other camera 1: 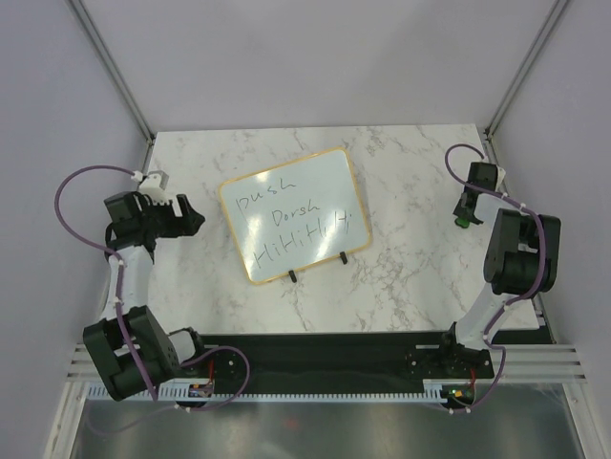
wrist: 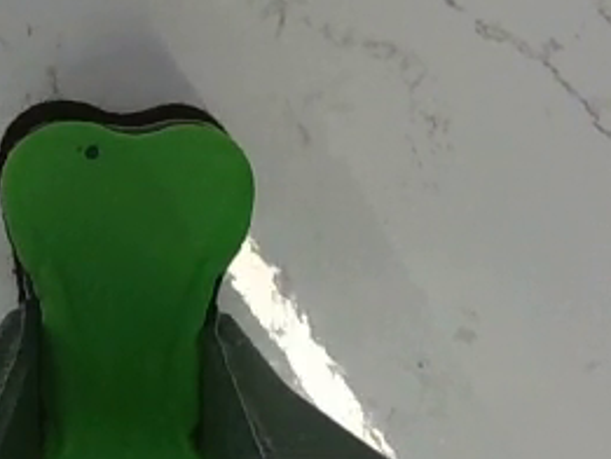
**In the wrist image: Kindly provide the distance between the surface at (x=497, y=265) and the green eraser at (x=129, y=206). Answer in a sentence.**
distance from the surface at (x=497, y=265) to the green eraser at (x=129, y=206) is roughly 7.7 centimeters

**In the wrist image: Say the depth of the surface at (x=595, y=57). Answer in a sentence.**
From the look of it, the surface at (x=595, y=57) is 17.3 centimeters from the camera.

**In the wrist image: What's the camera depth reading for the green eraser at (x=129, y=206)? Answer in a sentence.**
The image puts the green eraser at (x=129, y=206) at a depth of 13.0 centimeters.

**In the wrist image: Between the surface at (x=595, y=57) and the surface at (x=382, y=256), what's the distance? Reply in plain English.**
Straight-line distance, the surface at (x=595, y=57) to the surface at (x=382, y=256): 5.1 centimeters.

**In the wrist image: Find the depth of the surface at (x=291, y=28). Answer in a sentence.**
The camera sees the surface at (x=291, y=28) at a depth of 16.0 centimeters.

